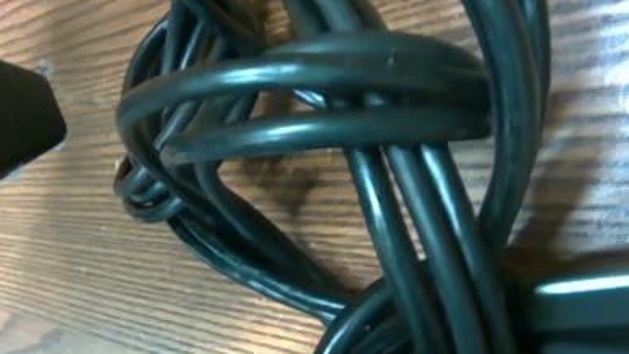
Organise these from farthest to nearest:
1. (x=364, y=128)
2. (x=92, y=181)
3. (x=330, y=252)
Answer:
(x=92, y=181)
(x=330, y=252)
(x=364, y=128)

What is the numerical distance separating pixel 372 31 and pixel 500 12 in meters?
0.015

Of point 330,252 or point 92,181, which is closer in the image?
point 330,252

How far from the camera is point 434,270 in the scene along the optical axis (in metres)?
0.072

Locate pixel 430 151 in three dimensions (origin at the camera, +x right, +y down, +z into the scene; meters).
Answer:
(0.015, -0.003, 0.071)

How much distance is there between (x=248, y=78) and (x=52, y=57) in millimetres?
176

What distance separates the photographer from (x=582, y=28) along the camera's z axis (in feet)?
0.330

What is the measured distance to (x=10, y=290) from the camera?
24.8 cm

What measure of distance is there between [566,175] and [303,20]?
0.193 feet

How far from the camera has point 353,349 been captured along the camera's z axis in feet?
0.309

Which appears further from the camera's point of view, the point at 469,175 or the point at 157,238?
the point at 157,238

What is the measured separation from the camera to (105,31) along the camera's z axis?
18.8 centimetres

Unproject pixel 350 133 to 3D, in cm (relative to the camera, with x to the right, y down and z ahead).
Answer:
(0.4, -0.6, 6.9)

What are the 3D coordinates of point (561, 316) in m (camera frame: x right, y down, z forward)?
(0.043, 0.024, 0.093)

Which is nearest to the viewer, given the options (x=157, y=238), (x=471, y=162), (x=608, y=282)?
(x=608, y=282)

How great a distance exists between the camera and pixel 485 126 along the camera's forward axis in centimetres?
7.4

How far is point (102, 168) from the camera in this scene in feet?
0.634

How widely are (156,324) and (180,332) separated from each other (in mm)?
13

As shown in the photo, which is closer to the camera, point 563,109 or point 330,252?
point 563,109

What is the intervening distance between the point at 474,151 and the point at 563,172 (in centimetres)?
1.8

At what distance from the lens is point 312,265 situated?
0.125m

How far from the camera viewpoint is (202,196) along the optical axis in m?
0.118

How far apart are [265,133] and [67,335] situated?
0.194 m
